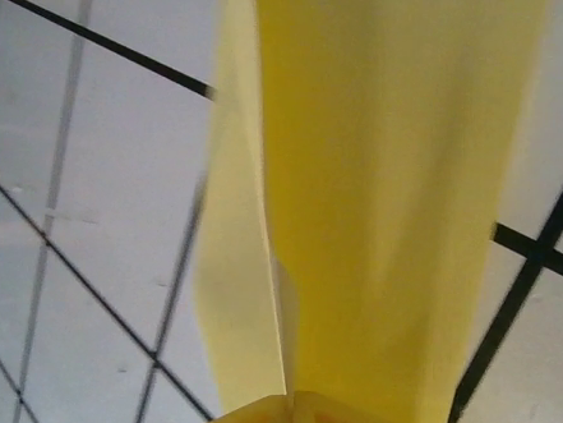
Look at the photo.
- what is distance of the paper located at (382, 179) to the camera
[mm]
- About 122 mm
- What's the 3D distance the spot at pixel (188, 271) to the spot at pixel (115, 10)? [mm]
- About 107 mm
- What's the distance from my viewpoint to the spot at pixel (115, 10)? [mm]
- About 199 mm
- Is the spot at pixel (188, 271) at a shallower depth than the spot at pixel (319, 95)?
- Nope
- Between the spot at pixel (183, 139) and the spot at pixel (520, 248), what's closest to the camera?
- The spot at pixel (520, 248)
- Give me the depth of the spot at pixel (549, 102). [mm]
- About 99 mm
